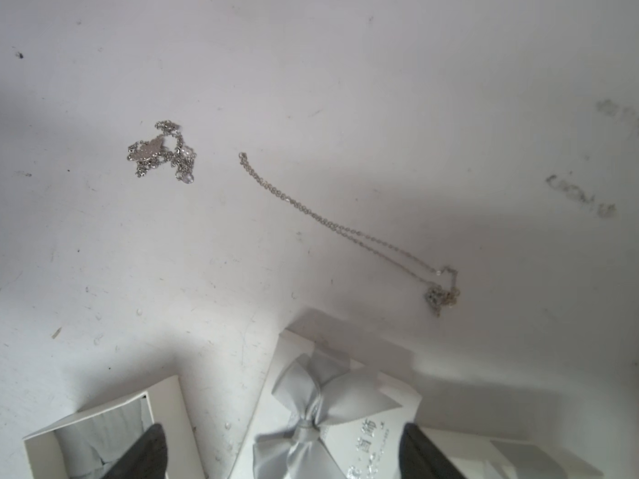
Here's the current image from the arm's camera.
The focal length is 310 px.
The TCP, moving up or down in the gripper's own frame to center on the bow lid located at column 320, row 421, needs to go 40 millimeters down.
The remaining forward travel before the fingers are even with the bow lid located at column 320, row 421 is 37 millimeters.
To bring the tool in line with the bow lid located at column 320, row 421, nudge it right.
